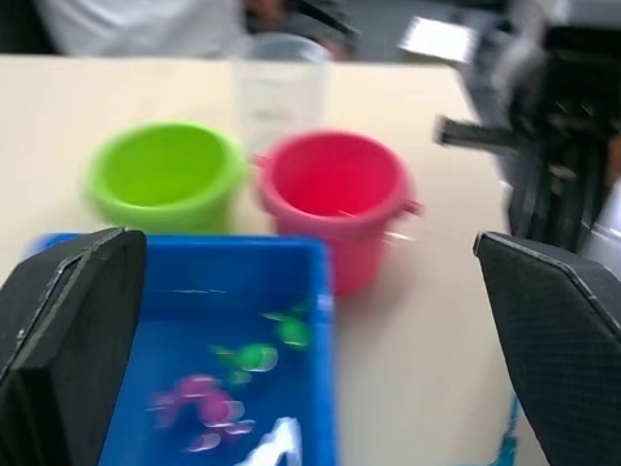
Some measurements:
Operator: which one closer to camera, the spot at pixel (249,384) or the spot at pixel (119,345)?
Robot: The spot at pixel (119,345).
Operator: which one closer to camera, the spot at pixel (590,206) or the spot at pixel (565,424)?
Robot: The spot at pixel (565,424).
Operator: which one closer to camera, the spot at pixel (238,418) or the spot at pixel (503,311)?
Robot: The spot at pixel (503,311).
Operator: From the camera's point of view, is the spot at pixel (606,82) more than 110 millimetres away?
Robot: Yes.
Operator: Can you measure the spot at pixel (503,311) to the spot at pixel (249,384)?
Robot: 275 millimetres.
